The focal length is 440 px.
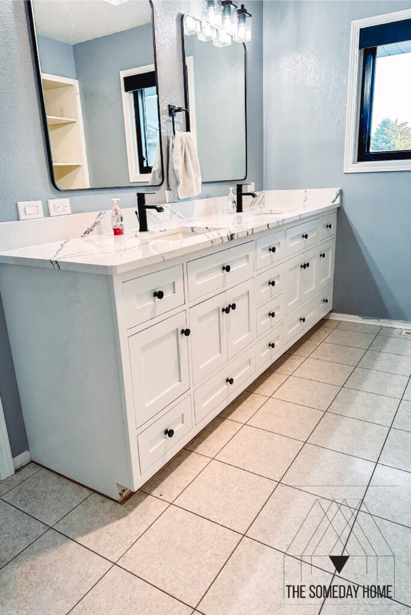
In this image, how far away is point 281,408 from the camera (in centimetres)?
226

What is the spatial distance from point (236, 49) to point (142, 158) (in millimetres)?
1303

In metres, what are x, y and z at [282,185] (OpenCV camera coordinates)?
(0.61, -0.97, 3.49)

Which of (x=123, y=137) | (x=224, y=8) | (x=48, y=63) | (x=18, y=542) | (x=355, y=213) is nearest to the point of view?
(x=18, y=542)

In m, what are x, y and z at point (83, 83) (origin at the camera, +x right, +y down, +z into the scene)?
(-0.53, -0.98, 1.92)

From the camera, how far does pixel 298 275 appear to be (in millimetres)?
2828

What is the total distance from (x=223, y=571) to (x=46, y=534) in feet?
2.08

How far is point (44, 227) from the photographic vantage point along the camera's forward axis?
72.1 inches

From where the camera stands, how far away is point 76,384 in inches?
63.4

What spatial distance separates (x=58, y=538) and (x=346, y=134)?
9.89 ft

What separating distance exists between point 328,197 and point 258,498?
2378 mm

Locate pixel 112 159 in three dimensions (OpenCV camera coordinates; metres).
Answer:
(-0.45, -0.71, 2.11)

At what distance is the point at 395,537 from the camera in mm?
1432

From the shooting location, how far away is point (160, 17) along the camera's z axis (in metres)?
2.32

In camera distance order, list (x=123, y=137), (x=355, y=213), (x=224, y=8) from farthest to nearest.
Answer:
(x=355, y=213), (x=224, y=8), (x=123, y=137)

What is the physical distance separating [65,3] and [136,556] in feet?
6.98

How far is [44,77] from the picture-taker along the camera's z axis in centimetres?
177

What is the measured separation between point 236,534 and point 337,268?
2.42 m

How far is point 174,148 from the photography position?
2.47 m

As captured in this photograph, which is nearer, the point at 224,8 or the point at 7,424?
the point at 7,424

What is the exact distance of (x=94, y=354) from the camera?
151 cm

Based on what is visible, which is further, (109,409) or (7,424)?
(7,424)

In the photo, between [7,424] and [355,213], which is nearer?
[7,424]
